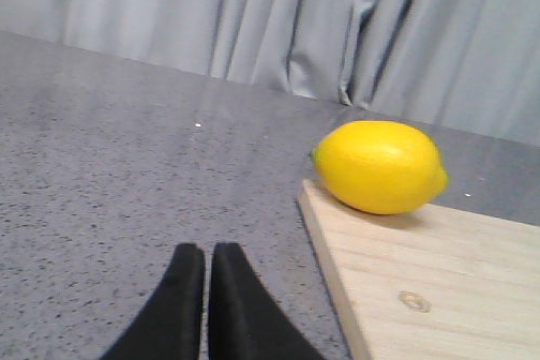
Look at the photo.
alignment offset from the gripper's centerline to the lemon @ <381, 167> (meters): right by 0.116 / down by 0.072
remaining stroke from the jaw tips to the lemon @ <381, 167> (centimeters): 21.6
